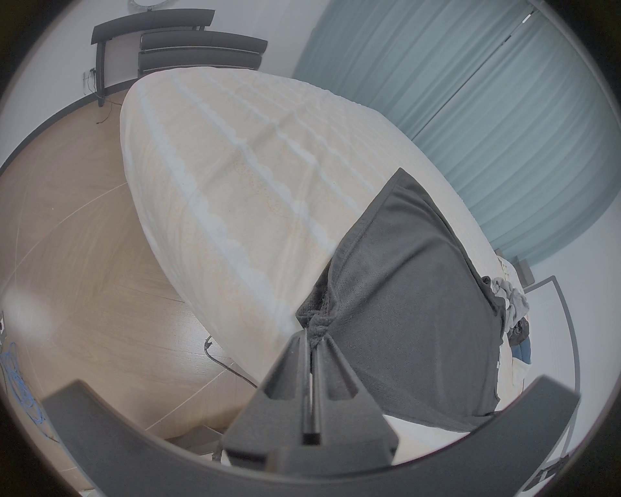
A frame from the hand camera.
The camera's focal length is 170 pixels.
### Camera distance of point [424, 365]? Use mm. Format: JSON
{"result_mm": 131}

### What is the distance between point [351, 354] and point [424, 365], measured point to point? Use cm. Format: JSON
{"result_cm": 9.9}

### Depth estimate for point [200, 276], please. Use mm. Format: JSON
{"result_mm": 115}

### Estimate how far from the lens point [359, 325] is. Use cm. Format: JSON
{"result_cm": 12.5}

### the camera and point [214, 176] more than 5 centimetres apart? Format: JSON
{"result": true}

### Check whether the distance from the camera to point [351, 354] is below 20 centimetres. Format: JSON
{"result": true}

